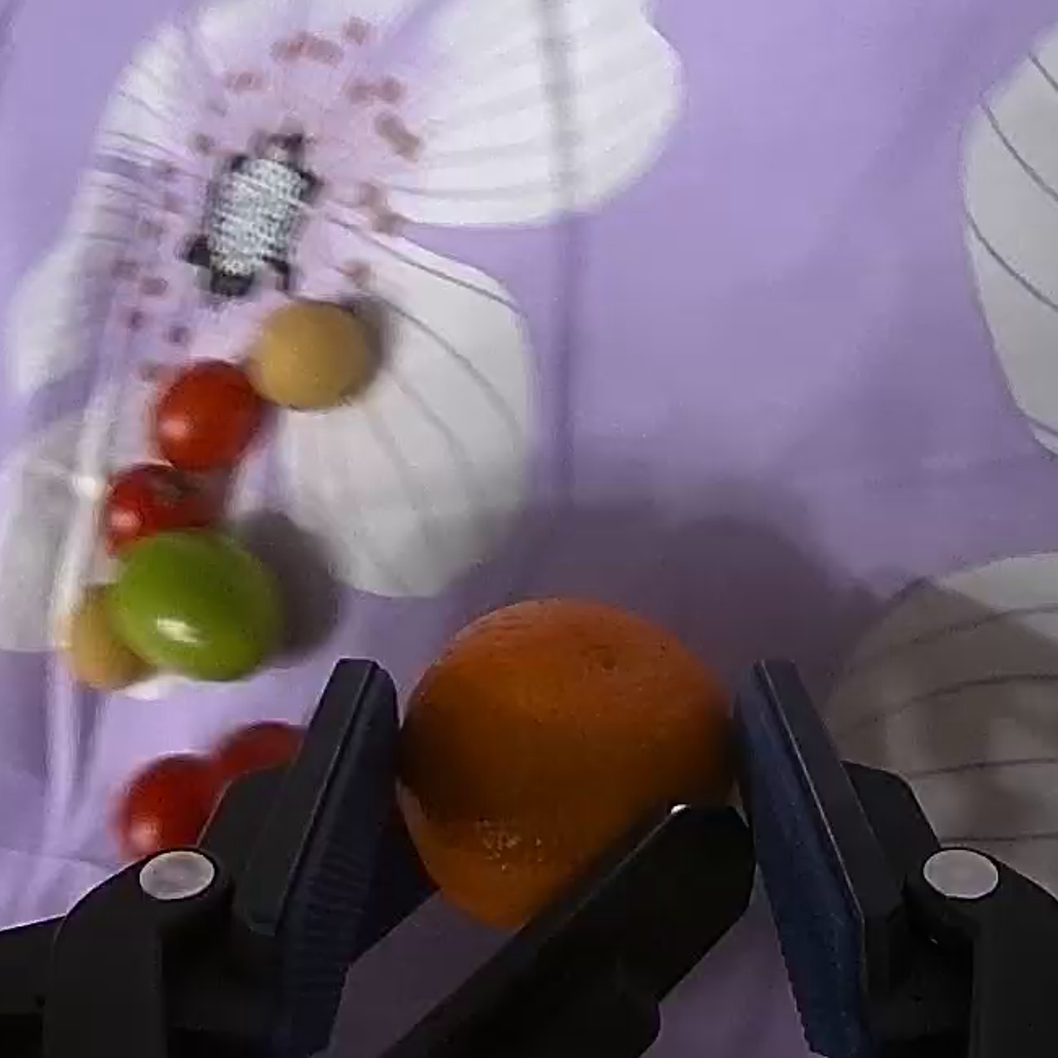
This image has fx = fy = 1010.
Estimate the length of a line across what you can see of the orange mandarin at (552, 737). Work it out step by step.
Physical size: about 4.1 cm
Edges: (408, 830), (689, 651)
Size in pixels = sqrt((689 - 408)^2 + (830 - 651)^2) = 333 px
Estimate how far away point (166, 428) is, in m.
0.228
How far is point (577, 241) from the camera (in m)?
0.207
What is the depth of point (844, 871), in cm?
7.8
